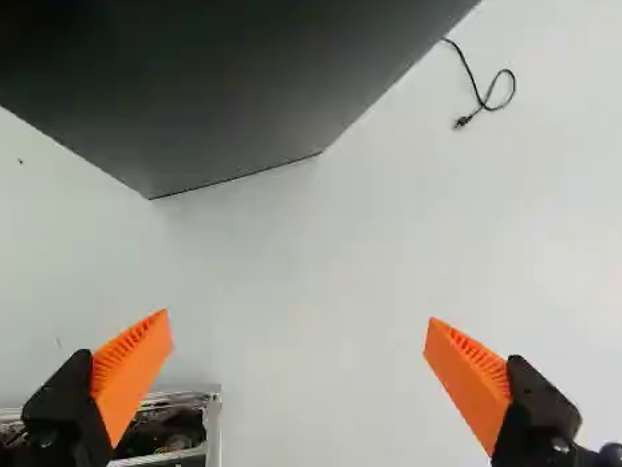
The actual distance between the spot at pixel x=382, y=117 and the spot at pixel x=345, y=238 is close to 0.375 m.
The actual distance between the spot at pixel x=377, y=422 and the spot at pixel x=250, y=443 is close to 0.366 m.
The actual distance between the spot at pixel x=363, y=458 and the spot at pixel x=500, y=137 is close to 1.073 m.
By my estimate, the spot at pixel x=345, y=238 is 0.917 m from the camera.
Looking through the camera, the spot at pixel x=363, y=458 is about 0.882 m away.
The spot at pixel x=377, y=422 is at a depth of 0.901 m.
